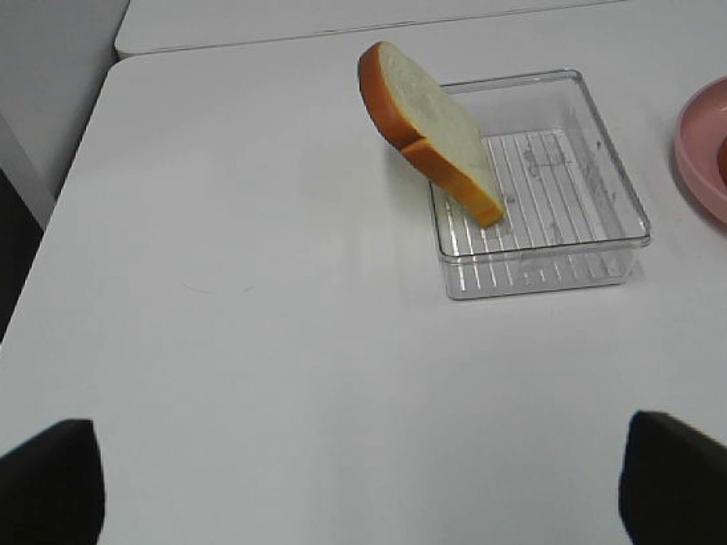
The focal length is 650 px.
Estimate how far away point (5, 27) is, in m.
0.527
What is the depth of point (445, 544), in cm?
34.4
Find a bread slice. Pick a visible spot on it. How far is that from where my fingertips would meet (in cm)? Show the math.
Where the fingertips would meet: pixel (360, 461), depth ≈ 12.1 cm
Bread slice: pixel (414, 113), depth ≈ 43.3 cm
Forward = object depth − fingertip depth = 43.3 − 12.1 = 31.2 cm
Right of the fingertips ≈ 3.5 cm
Down from the fingertips ≈ -14.8 cm
Total distance = √(forward² + right² + down²) = √(31.2² + 3.5² + (-14.8)²) = 34.7 cm
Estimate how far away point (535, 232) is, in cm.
48.0
